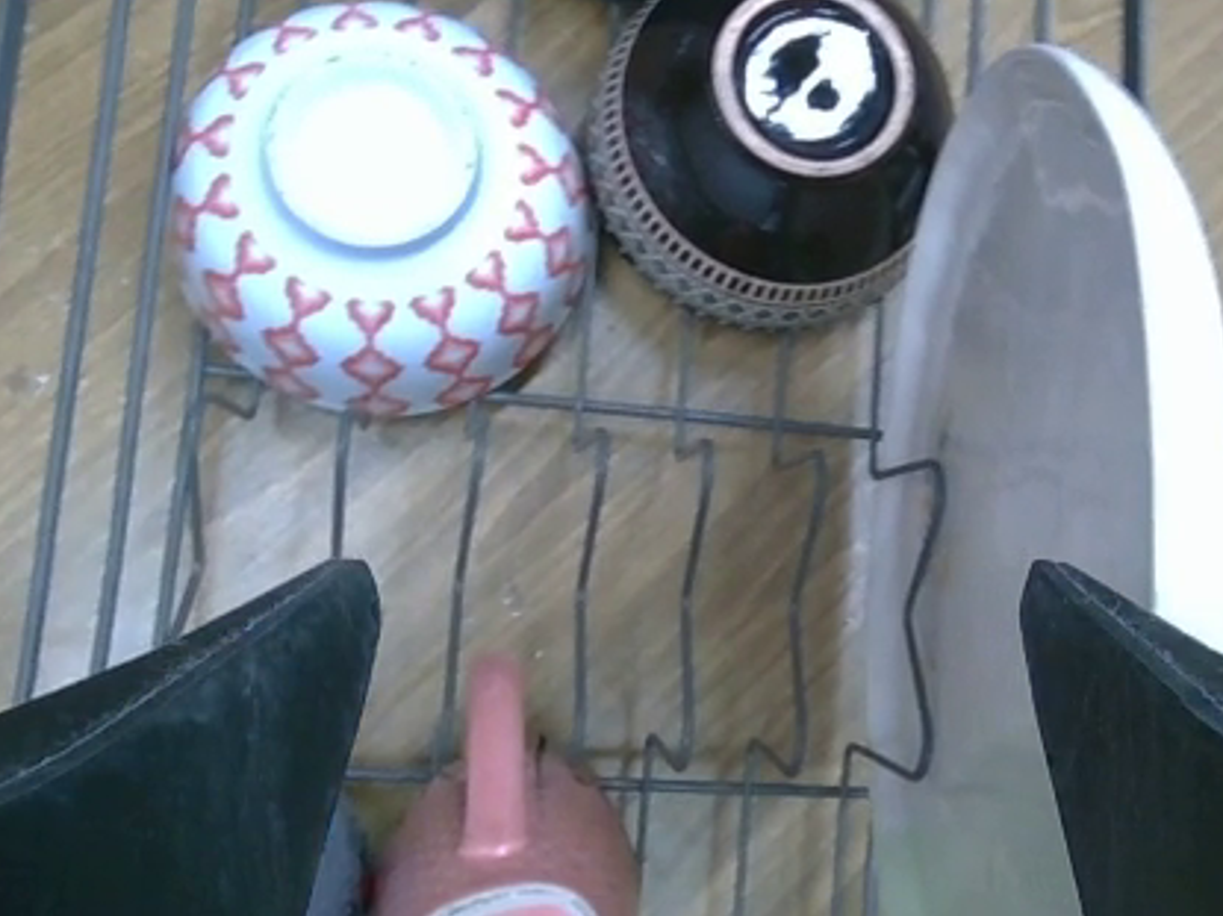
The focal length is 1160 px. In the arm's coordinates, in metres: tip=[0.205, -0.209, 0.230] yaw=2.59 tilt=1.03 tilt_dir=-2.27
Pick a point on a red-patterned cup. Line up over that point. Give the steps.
Red-patterned cup: pixel (378, 184)
Where the gripper would land: (568, 594)
Offset right in the picture ≈ -0.053 m
Offset up in the picture ≈ 0.098 m
Picture right, in the arm's axes = (cos(yaw), sin(yaw)) = (cos(2.59), sin(2.59)) = (-0.852, 0.524)
Picture up, in the arm's axes = (-sin(yaw), cos(yaw)) = (-0.524, -0.852)
Move = offset right · picture right + offset up · picture up = -0.053 · (-0.852, 0.524) + 0.098 · (-0.524, -0.852) = (-0.006, -0.111) m
New position = tip + move = (0.205, -0.209) + (-0.006, -0.111) = (0.199, -0.320) m
Distance to move = √((-0.006)² + (-0.111)²) = 0.111 m
Already lined up (within 0.02 m)? 0.111 ≥ 0.02, so no
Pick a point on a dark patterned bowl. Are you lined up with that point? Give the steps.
Dark patterned bowl: pixel (773, 110)
Where the gripper would land: (568, 594)
Offset right in the picture ≈ 0.044 m
Offset up in the picture ≈ 0.122 m
Picture right, in the arm's axes = (cos(yaw), sin(yaw)) = (cos(2.59), sin(2.59)) = (-0.852, 0.524)
Picture up, in the arm's axes = (-sin(yaw), cos(yaw)) = (-0.524, -0.852)
Move = offset right · picture right + offset up · picture up = 0.044 · (-0.852, 0.524) + 0.122 · (-0.524, -0.852) = (-0.101, -0.081) m
New position = tip + move = (0.205, -0.209) + (-0.101, -0.081) = (0.104, -0.290) m
Distance to move = √((-0.101)² + (-0.081)²) = 0.129 m
Lined up (within 0.02 m)? 0.129 ≥ 0.02, so no
